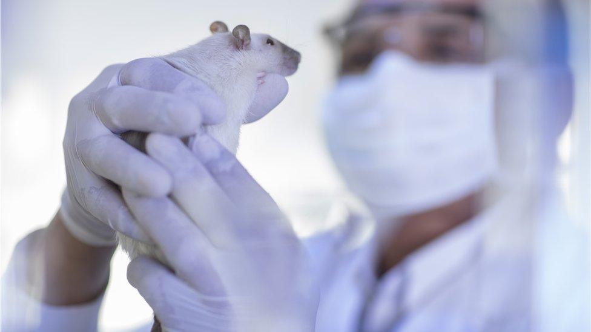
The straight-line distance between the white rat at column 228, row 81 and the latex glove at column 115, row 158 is 90 millimeters.
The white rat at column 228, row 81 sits 427 millimeters from the camera.
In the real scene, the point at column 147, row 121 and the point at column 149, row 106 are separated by 9 millimeters, point to point.
